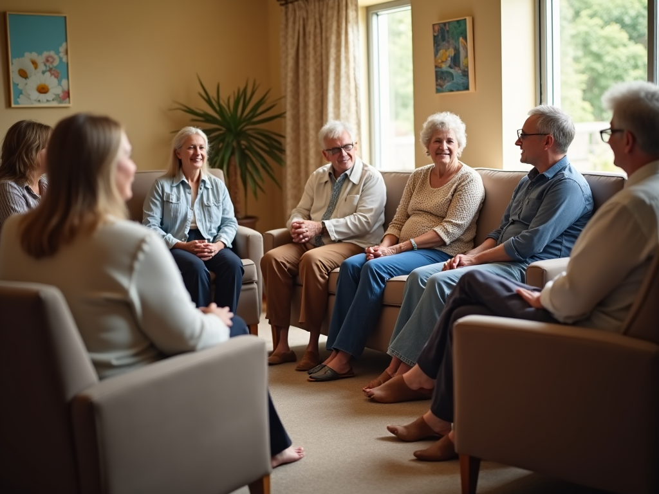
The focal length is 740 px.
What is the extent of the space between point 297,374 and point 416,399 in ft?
2.34

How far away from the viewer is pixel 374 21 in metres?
5.61

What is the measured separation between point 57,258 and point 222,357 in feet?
1.60

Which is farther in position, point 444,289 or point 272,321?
point 272,321

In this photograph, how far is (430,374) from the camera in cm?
268

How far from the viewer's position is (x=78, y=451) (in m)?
1.71

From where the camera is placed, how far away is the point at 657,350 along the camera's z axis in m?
1.84

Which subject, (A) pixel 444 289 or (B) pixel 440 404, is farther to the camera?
(A) pixel 444 289

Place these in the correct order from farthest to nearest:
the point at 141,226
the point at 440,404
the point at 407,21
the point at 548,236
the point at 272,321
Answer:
1. the point at 407,21
2. the point at 272,321
3. the point at 548,236
4. the point at 440,404
5. the point at 141,226

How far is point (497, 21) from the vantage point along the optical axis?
419 centimetres

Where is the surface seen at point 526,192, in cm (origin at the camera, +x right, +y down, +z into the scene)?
(88, -25, 332)

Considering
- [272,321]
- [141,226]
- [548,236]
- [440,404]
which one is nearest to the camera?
[141,226]

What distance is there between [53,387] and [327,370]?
2.00 m

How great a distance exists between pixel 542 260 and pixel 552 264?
0.12 meters

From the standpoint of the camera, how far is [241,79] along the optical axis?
6281mm

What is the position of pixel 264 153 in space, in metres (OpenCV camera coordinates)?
(-0.57, -0.81, 6.44)

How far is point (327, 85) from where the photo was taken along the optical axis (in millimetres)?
5469

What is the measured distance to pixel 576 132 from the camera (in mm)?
4297

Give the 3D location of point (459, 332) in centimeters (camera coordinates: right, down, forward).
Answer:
(38, 25, 218)

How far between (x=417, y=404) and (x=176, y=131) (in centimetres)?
361

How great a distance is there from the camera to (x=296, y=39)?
570cm

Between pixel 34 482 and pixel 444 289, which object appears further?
pixel 444 289

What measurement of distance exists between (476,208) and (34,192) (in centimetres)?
215
